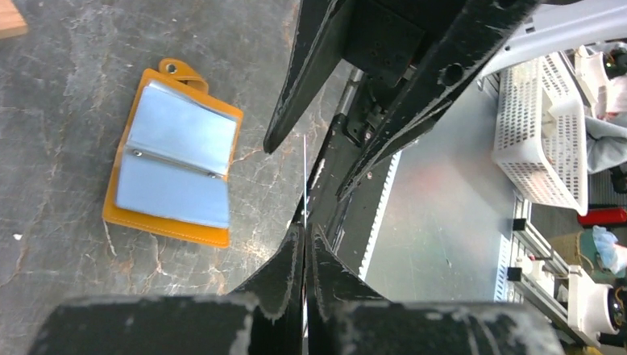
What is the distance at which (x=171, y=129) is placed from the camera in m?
0.32

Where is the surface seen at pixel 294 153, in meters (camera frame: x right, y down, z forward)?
(-0.023, -0.029, 0.423)

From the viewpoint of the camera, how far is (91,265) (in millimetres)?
276

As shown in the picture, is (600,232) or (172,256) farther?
(600,232)

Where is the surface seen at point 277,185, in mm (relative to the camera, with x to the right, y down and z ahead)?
(-41, 9, 400)

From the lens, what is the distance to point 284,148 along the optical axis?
0.41 meters

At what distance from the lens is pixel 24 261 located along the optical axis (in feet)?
0.82

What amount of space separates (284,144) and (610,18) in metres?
0.36

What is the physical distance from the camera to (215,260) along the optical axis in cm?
34.0

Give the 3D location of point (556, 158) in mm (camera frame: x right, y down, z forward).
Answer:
(581, -45, 834)

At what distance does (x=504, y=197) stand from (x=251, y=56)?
61.7 cm

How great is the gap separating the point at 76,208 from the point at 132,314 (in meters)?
0.30

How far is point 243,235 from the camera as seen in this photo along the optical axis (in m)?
0.36

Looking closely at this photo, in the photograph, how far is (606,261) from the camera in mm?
2345

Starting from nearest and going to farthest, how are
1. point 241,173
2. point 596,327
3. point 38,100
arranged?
point 38,100
point 241,173
point 596,327

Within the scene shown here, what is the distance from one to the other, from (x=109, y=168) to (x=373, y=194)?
0.33m

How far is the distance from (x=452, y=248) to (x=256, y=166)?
389 mm

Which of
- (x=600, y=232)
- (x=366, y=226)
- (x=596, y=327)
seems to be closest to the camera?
(x=366, y=226)

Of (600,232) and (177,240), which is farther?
(600,232)

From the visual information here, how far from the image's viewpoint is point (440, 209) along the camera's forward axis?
593 millimetres

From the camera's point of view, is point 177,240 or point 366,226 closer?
point 177,240

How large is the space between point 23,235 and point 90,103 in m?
0.12

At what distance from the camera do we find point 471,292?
0.61 meters
